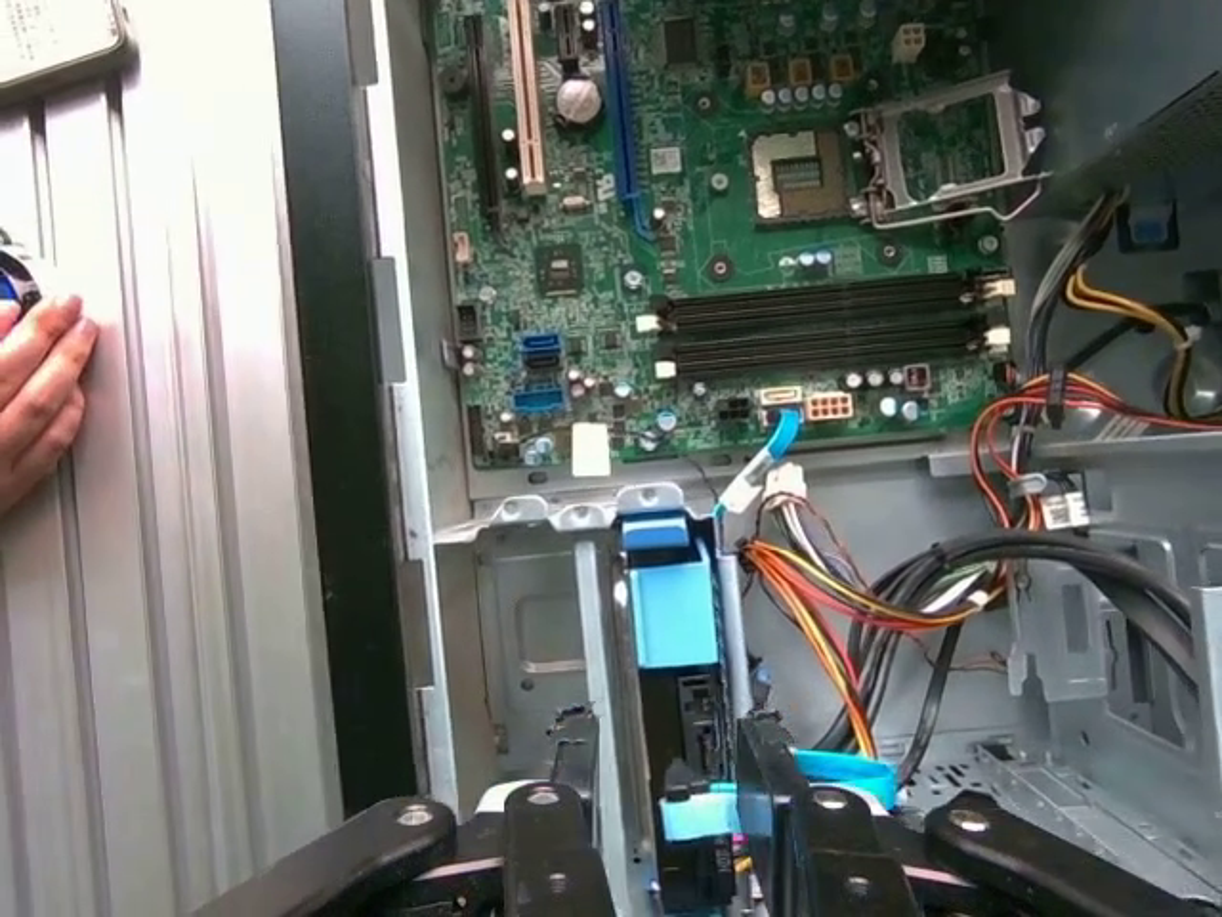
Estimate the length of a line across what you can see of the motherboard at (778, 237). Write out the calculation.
Physical size ≈ 24.7 cm
Endpoints: (451, 237), (1003, 237)
Apparent size = 1003 − 451 = 552 px
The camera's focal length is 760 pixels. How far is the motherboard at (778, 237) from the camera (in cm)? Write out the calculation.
Depth = focal length × physical size ÷ apparent size = 760 × 24.7 ÷ 552 = 34.0 cm
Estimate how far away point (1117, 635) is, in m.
0.292
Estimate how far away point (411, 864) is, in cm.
9.5
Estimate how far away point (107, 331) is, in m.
0.368
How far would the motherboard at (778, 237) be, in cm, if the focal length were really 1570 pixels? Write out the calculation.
Depth = focal length × physical size ÷ apparent size = 1570 × 24.7 ÷ 552 = 70.3 cm
